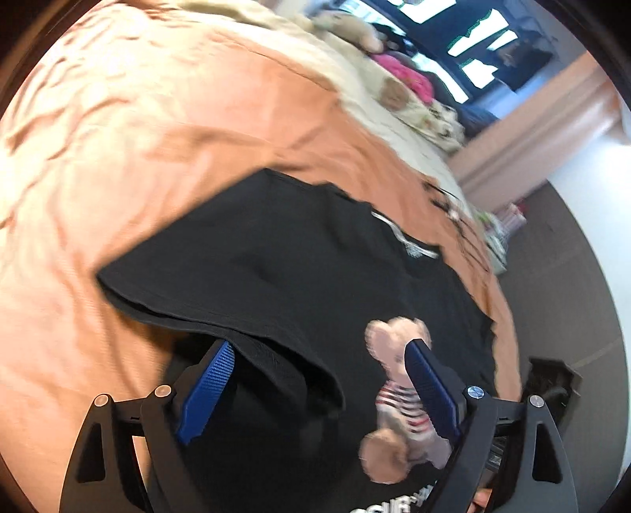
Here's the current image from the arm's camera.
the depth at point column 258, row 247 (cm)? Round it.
22 centimeters.
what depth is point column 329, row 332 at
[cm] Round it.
24 centimeters.
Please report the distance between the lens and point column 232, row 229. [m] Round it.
0.21 meters.
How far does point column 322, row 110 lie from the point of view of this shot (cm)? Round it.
43 centimeters.
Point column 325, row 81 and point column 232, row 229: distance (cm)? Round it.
49 centimeters.
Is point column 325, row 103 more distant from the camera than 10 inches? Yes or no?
Yes.
